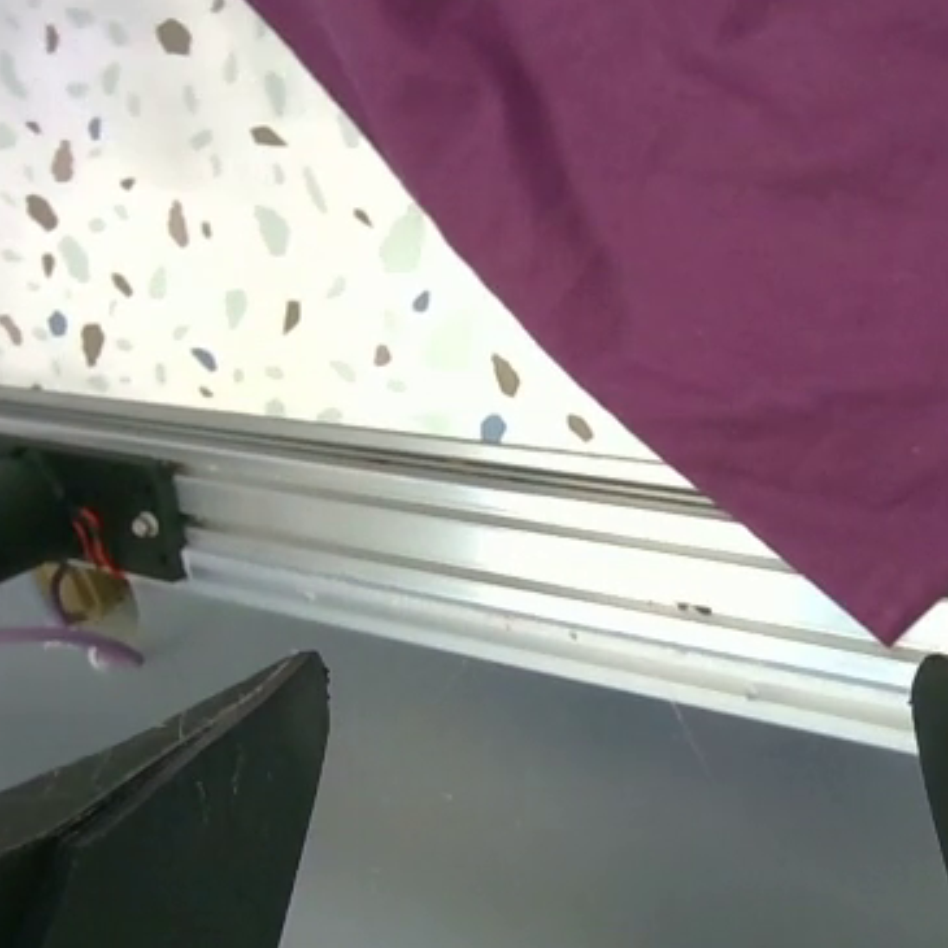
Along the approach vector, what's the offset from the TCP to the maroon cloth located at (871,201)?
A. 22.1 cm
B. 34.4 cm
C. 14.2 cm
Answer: A
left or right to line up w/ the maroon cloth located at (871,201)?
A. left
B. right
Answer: B
